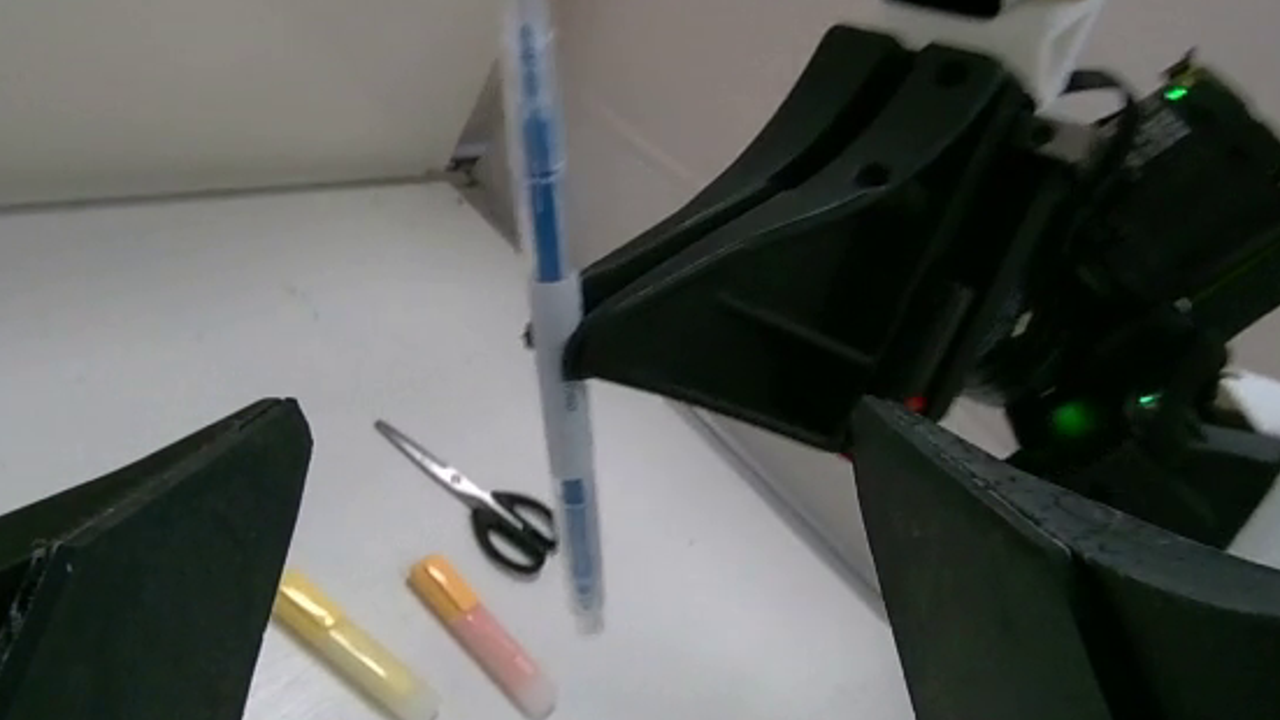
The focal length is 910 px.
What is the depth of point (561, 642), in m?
0.577
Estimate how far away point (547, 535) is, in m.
0.636
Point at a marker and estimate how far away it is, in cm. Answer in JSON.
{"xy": [437, 584], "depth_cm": 55.3}
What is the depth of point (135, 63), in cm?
64.8
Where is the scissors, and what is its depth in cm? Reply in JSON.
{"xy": [509, 523], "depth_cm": 62.3}
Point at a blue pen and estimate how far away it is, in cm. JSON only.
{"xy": [537, 135], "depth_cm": 14.9}
